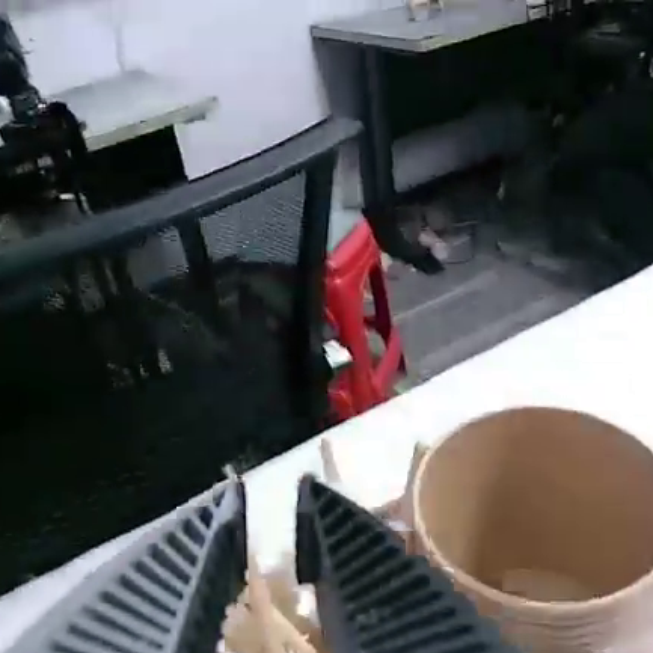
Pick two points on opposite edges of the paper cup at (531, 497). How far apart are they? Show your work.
Actual span ≈ 7.6 cm
Opposite edges: (463, 426), (650, 619)
Span in the image = sqrt((650 - 463)^2 + (619 - 426)^2) = 269 px
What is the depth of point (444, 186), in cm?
252.5
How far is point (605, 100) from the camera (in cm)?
179.3
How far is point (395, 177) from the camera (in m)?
2.395
